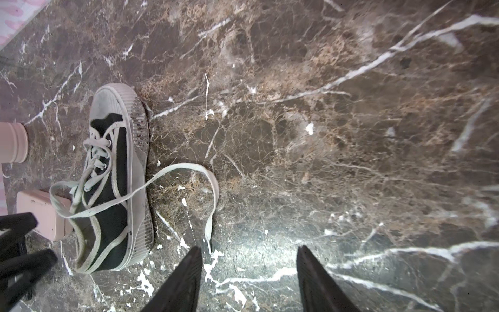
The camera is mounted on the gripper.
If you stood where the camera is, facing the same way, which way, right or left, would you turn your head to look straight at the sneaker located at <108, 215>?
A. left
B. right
A.
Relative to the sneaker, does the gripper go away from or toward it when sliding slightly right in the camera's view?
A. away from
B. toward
A.
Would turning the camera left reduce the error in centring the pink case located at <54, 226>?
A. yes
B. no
A.
